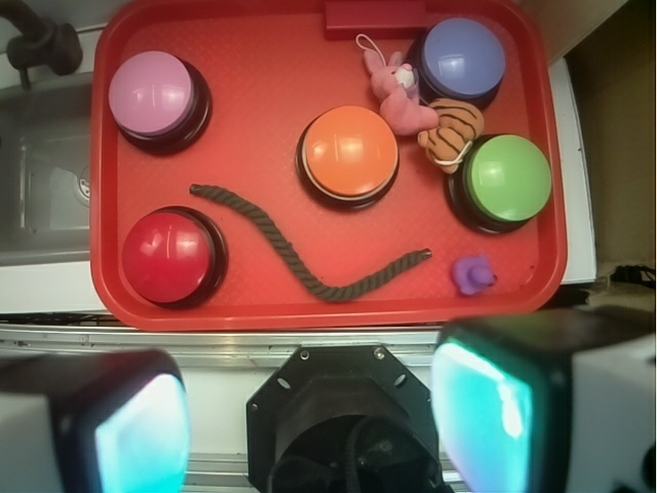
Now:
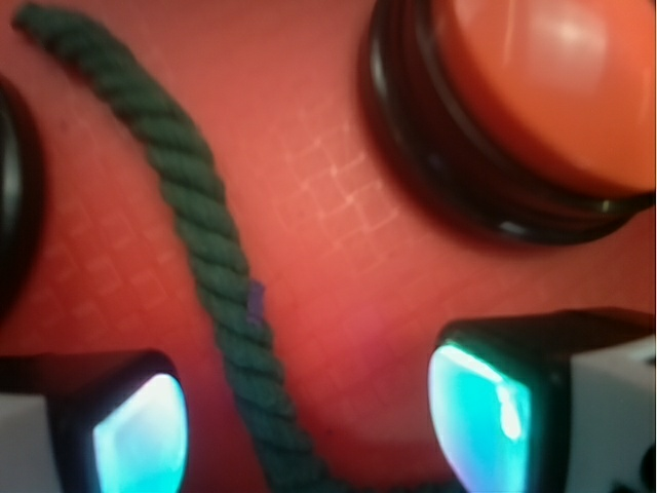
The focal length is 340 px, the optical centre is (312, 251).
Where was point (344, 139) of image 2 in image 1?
[299, 196]
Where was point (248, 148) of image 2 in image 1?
[274, 208]
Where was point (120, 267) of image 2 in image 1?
[252, 251]
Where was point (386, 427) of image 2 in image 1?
[336, 271]
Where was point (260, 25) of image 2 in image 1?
[264, 169]
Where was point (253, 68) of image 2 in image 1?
[267, 184]
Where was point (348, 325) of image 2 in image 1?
[317, 247]
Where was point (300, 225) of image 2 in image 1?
[295, 224]
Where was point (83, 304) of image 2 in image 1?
[245, 264]
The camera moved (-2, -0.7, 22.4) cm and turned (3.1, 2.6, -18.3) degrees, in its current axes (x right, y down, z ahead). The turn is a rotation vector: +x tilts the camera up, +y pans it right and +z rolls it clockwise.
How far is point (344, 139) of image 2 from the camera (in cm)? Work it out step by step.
In image 1: (299, 196)
Lens distortion: small
With the camera's turn undone = (299, 196) rotated by (-3.1, -2.6, 18.3) degrees = (299, 211)
Parallax in y = 211 − 139 = 72 px
Pixels from centre = 211 − 251 = -40 px
Depth = (focal length × move down − pixels from centre × move ahead) / parallax = (340 × (-0.7) − (-40) × 22.4) / 72 = (-238 − (-896)) / 72 = 658 / 72 = 9.1 cm
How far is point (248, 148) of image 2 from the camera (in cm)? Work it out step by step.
In image 1: (274, 208)
Lens distortion: small
With the camera's turn undone = (274, 208) rotated by (-3.1, -2.6, 18.3) degrees = (271, 214)
Parallax in y = 214 − 148 = 66 px
Pixels from centre = 214 − 251 = -37 px
Depth = (focal length × move down − pixels from centre × move ahead) / parallax = (340 × (-0.7) − (-37) × 22.4) / 66 = (-238 − (-828.8)) / 66 = 590.8 / 66 = 9.0 cm
